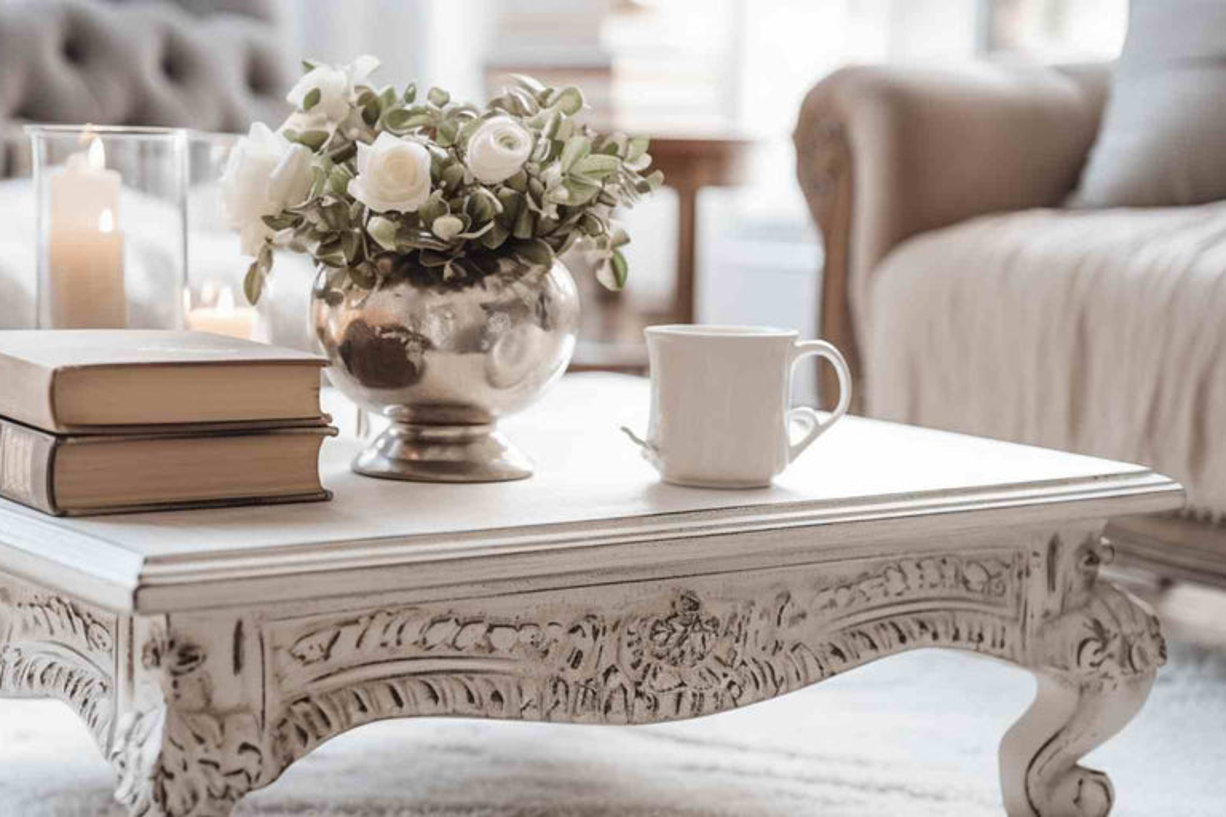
- the white ceramic mug measured width: 0.3 feet.
- width of the silver vase at (449, 366) in scene: 0.5 feet.
- the glass hurricane candle holder at (110, 225) - width: 0.3 feet.
- the white flower bouquet actual length: 0.8 feet.
- the white ceramic mug span: 0.4 feet.
- shallower of the lit candle at (85, 244) and the tan book cover at (126, 380): The tan book cover.
